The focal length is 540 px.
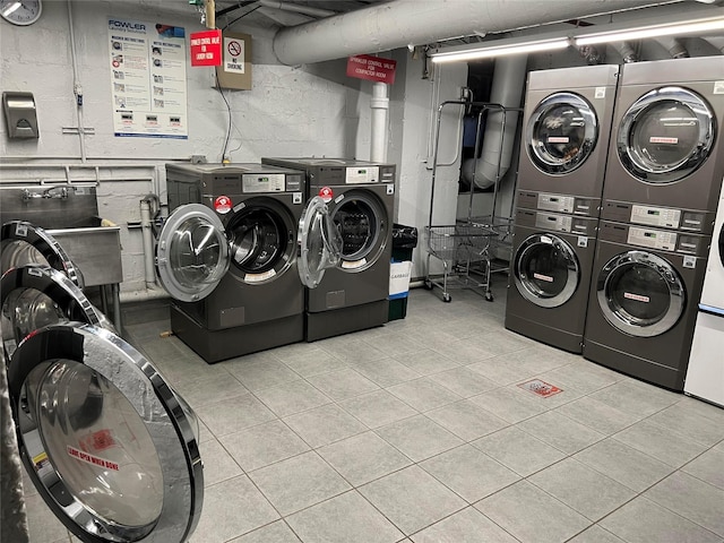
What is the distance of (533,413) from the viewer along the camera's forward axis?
138 inches

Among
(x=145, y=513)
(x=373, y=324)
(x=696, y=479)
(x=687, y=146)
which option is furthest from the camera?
(x=373, y=324)

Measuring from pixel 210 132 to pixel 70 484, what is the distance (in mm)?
3812

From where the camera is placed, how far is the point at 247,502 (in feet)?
8.43

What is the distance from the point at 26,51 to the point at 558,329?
471cm

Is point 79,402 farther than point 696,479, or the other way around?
point 696,479

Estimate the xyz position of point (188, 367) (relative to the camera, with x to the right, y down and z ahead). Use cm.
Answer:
(-130, 72, 402)

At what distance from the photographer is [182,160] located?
482 centimetres

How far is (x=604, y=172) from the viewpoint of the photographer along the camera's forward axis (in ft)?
13.4

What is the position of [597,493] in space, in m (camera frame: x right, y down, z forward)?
(1.20, 1.13, 2.73)

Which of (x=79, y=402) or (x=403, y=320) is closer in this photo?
(x=79, y=402)

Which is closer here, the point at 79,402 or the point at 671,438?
the point at 79,402

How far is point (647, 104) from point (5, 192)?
462 centimetres

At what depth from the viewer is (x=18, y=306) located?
2.23m

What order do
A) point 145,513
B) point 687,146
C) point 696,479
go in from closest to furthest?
point 145,513 → point 696,479 → point 687,146

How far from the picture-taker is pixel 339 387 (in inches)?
148

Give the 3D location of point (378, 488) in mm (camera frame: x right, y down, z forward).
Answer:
(83, 1094, 2711)

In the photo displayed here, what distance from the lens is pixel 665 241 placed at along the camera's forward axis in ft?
12.3

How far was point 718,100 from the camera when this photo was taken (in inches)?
135

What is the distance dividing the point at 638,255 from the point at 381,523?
2722 mm

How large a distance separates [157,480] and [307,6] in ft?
14.2

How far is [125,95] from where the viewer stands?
441 cm

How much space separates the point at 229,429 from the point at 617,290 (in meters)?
3.04
